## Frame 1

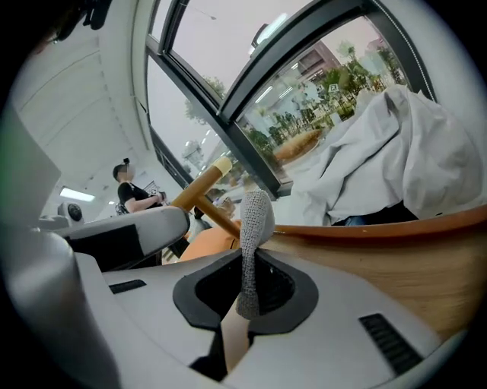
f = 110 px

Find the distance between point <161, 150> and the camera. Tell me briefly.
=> Maybe 1.683m.
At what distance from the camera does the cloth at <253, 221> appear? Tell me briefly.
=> 0.104m from the camera.
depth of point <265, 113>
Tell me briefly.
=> Depth: 0.545m.
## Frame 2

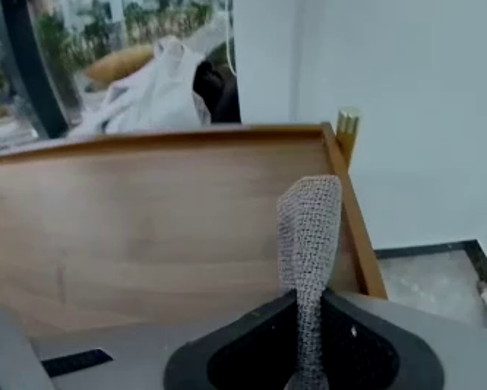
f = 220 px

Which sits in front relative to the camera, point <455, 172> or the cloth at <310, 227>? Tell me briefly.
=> The cloth at <310, 227>, it seems.
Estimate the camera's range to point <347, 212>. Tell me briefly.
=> Somewhere near 0.147m.
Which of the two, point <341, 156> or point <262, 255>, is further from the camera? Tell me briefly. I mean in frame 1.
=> I think point <341, 156>.
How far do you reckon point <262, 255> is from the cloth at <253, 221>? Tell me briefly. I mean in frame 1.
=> The distance is about 0.031m.
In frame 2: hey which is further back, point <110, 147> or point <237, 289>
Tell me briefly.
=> Point <110, 147> is further.
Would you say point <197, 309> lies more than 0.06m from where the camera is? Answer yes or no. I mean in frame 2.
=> yes
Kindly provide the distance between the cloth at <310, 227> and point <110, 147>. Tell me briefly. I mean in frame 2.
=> Just about 0.274m.
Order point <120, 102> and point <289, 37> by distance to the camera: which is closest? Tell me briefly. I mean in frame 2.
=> That's point <289, 37>.
